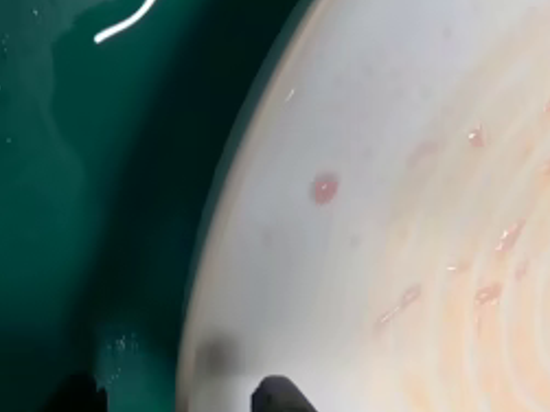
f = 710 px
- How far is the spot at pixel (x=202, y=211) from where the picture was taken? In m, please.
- 0.099 m
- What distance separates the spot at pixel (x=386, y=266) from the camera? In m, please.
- 0.111 m
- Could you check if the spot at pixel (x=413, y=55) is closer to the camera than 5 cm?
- no
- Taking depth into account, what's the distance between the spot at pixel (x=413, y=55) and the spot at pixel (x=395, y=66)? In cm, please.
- 0.3 cm
